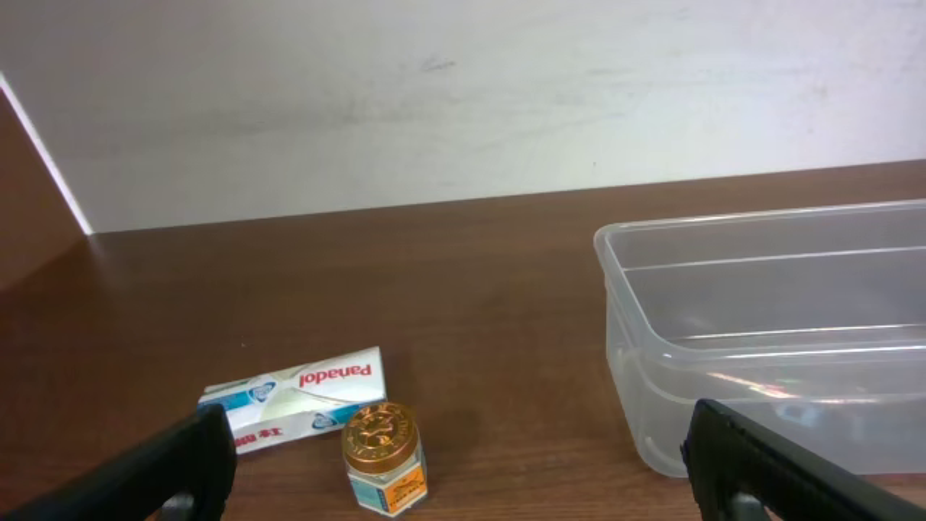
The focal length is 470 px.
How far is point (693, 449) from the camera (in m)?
0.093
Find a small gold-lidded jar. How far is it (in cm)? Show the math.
Location: (381, 440)
Endpoints: (348, 468), (421, 452)
Size in the image = √((421 − 348)² + (468 − 452)²) = 75 px
Physical size ≈ 3.8 cm
Depth = focal length × physical size / size in the image = 470 × 3.8 / 75 = 23.8 cm
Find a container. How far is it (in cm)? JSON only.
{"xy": [767, 303], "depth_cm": 32.5}
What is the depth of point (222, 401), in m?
0.299
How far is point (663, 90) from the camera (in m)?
0.561
